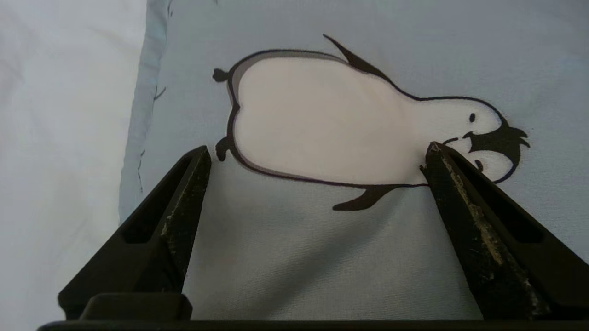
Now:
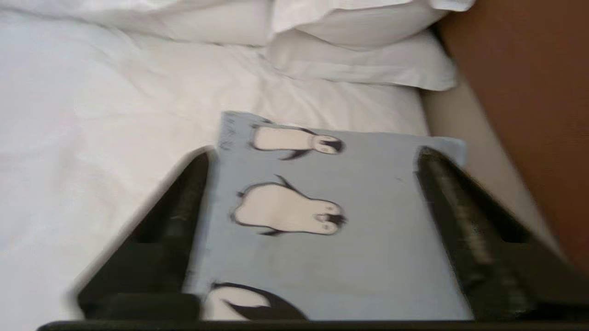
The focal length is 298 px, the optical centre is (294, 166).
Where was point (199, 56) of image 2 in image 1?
out of view
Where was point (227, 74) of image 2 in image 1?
out of view
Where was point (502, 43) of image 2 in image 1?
out of view
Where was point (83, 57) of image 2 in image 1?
out of view
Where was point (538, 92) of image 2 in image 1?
out of view
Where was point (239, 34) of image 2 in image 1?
out of view
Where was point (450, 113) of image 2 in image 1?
out of view
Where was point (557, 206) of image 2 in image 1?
out of view
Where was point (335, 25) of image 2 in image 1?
out of view
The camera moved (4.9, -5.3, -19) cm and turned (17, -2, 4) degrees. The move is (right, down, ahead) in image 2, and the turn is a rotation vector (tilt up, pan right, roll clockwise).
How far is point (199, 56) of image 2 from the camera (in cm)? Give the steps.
In image 1: out of view, so can't triangulate
Estimated depth ≈ 73.9 cm
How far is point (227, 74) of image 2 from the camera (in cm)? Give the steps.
In image 1: out of view, so can't triangulate
Estimated depth ≈ 70.9 cm
